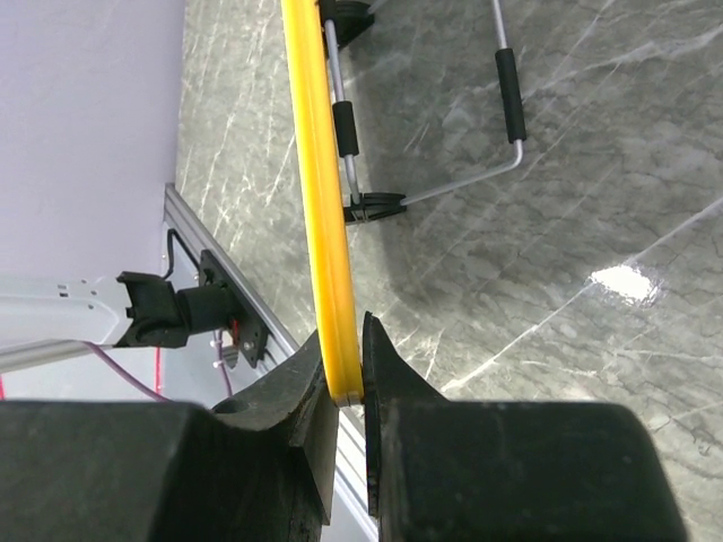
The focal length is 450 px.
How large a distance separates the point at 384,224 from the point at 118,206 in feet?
1.921

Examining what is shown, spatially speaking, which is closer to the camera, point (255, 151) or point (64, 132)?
point (255, 151)

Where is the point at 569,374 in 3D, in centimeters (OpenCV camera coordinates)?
(11.6, 6.1, 25.7)

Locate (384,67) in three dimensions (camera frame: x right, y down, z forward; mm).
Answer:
(11, -154, 337)

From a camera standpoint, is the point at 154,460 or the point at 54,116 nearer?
the point at 154,460

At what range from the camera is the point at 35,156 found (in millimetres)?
636

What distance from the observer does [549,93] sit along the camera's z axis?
9.62 inches

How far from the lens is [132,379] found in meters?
0.518

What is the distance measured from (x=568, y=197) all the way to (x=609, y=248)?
36mm

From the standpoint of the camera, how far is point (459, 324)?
315 mm

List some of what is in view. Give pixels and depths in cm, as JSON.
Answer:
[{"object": "marbled table", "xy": [565, 226], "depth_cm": 24.8}]

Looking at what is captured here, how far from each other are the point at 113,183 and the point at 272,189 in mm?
389

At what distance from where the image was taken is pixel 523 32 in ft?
0.821

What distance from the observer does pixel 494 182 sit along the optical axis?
27.9 cm

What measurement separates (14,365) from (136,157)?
0.396 meters

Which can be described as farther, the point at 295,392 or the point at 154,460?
the point at 295,392

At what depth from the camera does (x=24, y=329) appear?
42.0 cm

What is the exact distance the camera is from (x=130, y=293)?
49.6 centimetres
